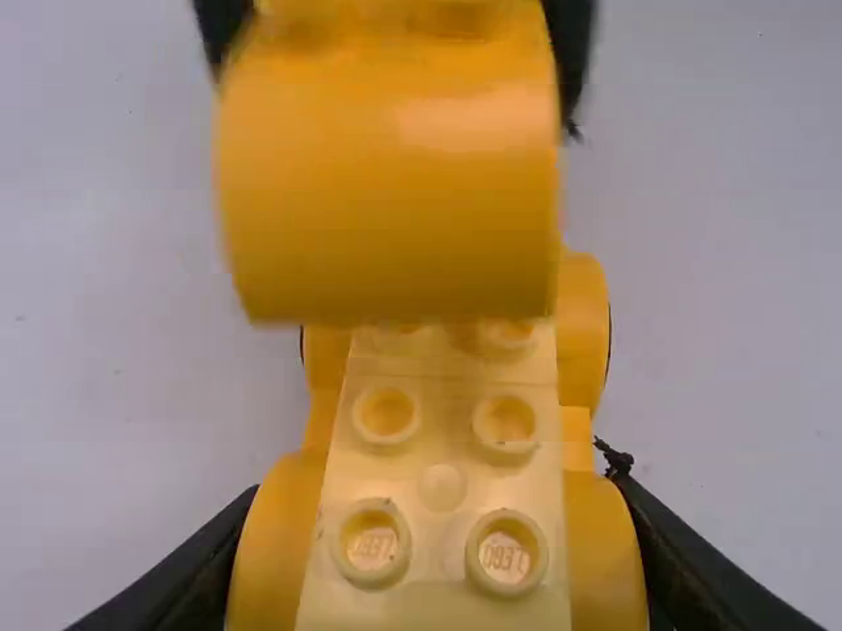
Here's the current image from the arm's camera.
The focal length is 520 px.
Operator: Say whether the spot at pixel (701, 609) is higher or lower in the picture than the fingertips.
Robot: In the picture, the spot at pixel (701, 609) appears lower than the fingertips.
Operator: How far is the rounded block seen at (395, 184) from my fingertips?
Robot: 6.7 centimeters away.
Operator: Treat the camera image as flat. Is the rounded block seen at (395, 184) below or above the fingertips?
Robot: The rounded block seen at (395, 184) appears above the fingertips in the camera image.
